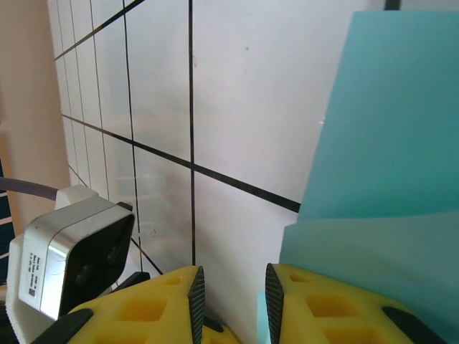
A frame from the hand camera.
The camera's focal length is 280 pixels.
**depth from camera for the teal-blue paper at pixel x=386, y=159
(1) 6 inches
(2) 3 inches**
(2)

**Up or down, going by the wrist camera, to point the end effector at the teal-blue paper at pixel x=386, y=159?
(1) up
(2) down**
(1)

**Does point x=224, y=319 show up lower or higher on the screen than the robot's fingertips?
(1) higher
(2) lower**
(2)

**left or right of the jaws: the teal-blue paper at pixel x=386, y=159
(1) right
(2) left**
(1)

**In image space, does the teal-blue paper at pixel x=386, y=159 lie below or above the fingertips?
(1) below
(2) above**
(2)

